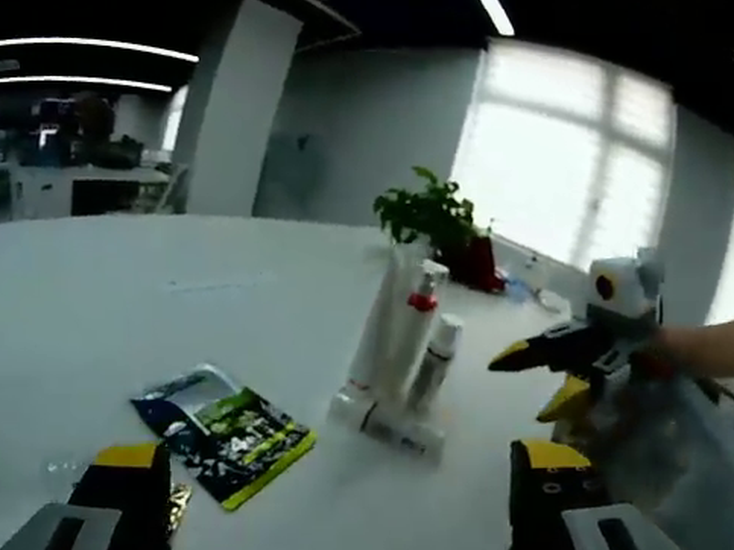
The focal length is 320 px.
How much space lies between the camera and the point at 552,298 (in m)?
1.512

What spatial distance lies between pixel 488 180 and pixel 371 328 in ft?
8.199

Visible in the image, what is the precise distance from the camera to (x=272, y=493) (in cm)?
20.4

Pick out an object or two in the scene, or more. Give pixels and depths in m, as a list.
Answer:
- tube [382,316]: 0.305 m
- potted plant [424,218]: 1.053 m

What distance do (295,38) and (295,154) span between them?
1382mm

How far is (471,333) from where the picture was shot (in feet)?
2.235

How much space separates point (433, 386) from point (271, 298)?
338mm

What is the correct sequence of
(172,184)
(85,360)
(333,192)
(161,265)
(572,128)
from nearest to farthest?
(85,360) < (161,265) < (172,184) < (572,128) < (333,192)

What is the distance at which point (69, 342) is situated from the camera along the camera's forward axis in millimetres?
255

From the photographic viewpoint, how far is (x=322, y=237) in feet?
3.967

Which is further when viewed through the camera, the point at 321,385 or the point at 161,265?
the point at 161,265

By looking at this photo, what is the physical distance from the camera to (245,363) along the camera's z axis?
1.172 ft

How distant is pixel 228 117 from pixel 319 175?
3.889 ft

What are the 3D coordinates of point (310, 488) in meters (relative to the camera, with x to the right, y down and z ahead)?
(-0.044, 0.175, 0.221)

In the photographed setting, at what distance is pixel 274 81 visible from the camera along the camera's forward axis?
103.77 inches

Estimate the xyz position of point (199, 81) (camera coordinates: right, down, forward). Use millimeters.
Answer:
(-1517, -1874, 2341)

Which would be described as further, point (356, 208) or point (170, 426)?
point (356, 208)

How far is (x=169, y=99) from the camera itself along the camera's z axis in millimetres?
5153
